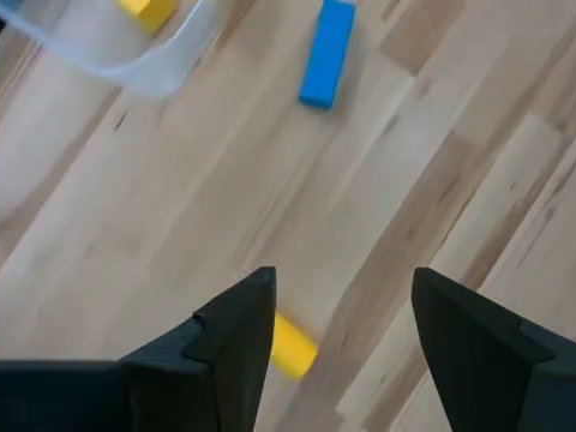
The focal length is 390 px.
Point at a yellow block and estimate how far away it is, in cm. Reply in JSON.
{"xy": [293, 353], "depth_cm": 26.9}
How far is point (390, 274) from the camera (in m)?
0.301
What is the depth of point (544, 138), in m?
0.308
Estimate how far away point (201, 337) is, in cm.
6.5
